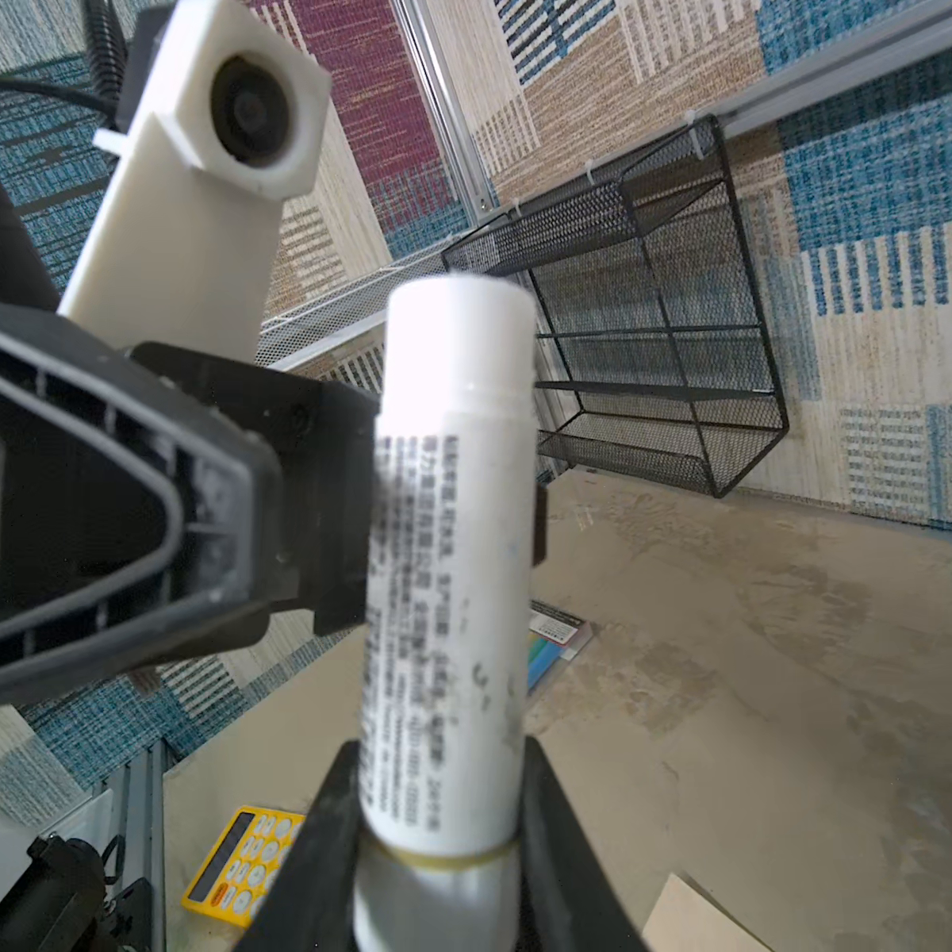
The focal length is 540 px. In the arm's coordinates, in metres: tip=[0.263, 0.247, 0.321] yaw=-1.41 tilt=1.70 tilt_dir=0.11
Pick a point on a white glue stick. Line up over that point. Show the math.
White glue stick: pixel (454, 464)
Spot straight below the gripper: below the picture
Offset right in the picture ≈ 0.024 m
Offset up in the picture ≈ -0.006 m (measured in the arm's xy plane; from this camera angle, the point appears above the landing spot)
Picture right, in the arm's axes = (cos(yaw), sin(yaw)) = (cos(-1.41), sin(-1.41)) = (0.160, -0.987)
Picture up, in the arm's axes = (-sin(yaw), cos(yaw)) = (0.987, 0.160)
Move = offset right · picture right + offset up · picture up = 0.024 · (0.160, -0.987) + (-0.006) · (0.987, 0.160) = (-0.002, -0.025) m
Goal = tip + move = (0.263, 0.247) + (-0.002, -0.025) = (0.261, 0.222) m
Length of the move = √((-0.002)² + (-0.025)²) = 0.025 m
Already lined up (within 0.02 m)? 0.025 ≥ 0.02, so no
